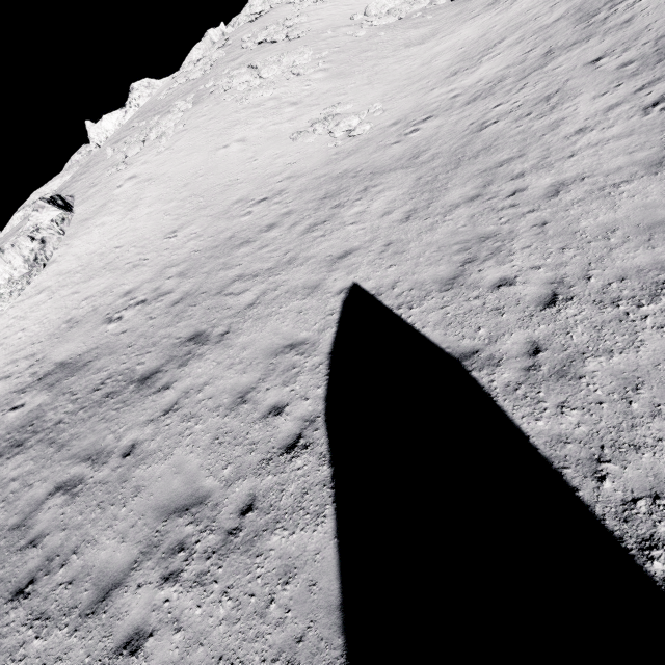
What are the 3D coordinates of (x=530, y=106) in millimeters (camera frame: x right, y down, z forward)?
(7581, -8655, 12734)

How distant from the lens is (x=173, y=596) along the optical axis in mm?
5254

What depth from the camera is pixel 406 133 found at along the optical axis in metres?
16.0

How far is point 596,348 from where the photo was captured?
5609mm

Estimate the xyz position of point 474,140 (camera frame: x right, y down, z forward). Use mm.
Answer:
(5525, -7468, 12953)

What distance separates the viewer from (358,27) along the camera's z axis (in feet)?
94.7

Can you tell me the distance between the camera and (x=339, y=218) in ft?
43.1

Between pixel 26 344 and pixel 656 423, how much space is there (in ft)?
74.1

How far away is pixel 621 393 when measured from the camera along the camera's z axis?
495 cm

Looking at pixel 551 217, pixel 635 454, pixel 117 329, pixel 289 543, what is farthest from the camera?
pixel 117 329

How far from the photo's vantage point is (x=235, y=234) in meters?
15.5

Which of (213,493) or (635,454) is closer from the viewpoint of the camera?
(635,454)

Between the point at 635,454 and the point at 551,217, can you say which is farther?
the point at 551,217

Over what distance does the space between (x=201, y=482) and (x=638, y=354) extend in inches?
318

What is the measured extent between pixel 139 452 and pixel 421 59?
88.5 feet

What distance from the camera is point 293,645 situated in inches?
167

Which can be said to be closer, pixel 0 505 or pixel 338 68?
pixel 0 505

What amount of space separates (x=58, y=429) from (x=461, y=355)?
38.4ft

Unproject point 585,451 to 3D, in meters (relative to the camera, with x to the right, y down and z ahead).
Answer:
(3.50, 1.64, 4.59)

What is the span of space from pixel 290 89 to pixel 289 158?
955cm

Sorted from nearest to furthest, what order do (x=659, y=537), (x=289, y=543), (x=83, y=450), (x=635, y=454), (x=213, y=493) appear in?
(x=659, y=537) → (x=635, y=454) → (x=289, y=543) → (x=213, y=493) → (x=83, y=450)

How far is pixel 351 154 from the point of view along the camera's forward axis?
1669cm

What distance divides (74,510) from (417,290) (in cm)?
947
